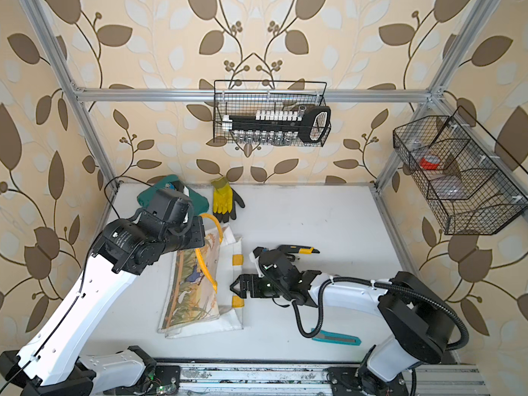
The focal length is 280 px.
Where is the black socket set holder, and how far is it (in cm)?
(311, 123), 84.8 cm
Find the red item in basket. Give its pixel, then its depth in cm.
(430, 162), 81.9 cm
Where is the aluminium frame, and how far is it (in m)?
(511, 188), 0.645 m
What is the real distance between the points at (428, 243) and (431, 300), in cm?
66.4
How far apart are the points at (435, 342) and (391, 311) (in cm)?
7.8
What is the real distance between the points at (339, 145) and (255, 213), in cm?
42.9
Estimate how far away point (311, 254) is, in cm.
99.5
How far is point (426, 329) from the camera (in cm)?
45.0
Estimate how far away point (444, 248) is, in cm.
90.2
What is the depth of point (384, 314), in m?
0.463
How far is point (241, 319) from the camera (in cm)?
78.5
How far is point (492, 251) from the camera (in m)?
0.735
